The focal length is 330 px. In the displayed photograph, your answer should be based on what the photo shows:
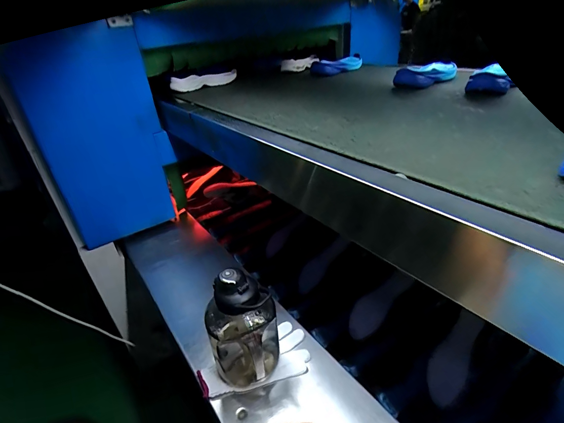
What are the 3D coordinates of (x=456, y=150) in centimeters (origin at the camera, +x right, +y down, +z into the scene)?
(25.9, -9.1, 48.2)

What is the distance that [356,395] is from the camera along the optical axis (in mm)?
580

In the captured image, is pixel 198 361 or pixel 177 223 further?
pixel 177 223

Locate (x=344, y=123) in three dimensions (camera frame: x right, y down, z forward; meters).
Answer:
(0.120, -0.169, 0.626)

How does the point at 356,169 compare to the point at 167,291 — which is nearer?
the point at 356,169

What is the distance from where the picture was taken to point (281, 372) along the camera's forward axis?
2.079 feet

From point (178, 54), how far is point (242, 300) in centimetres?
74.7

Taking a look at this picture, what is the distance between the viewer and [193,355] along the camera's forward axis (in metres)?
0.695

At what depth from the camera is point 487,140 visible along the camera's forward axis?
1.606ft

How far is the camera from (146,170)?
90.2cm

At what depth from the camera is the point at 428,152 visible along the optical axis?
1.581ft

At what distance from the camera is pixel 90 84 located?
0.533 m

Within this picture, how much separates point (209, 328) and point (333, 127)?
0.438 meters

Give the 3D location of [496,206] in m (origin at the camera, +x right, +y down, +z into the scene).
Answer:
(0.217, -0.005, 0.330)

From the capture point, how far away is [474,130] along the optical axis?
1.749ft

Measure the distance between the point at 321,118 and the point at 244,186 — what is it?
2.396 ft

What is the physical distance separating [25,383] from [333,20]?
78.01 inches

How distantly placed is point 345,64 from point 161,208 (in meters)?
0.849

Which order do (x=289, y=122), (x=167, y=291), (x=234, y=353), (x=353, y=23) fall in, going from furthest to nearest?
(x=353, y=23) > (x=167, y=291) > (x=289, y=122) > (x=234, y=353)

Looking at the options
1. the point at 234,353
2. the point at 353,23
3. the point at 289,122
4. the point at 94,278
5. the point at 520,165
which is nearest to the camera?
the point at 520,165

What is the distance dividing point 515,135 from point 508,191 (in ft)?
0.617

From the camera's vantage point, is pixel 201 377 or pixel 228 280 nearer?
pixel 228 280

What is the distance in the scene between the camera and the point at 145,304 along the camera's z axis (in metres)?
1.253
